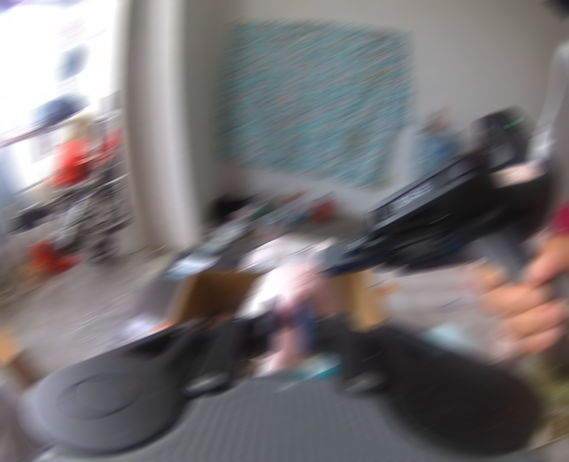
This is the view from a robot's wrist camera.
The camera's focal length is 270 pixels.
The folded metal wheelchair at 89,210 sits 137 cm from the camera.
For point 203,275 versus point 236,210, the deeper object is point 236,210.
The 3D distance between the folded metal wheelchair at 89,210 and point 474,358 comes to 190 cm.
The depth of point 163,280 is 65 cm.
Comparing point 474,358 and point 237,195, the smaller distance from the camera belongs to point 474,358.
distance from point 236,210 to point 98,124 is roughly 149 cm
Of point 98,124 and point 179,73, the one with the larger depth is point 98,124.
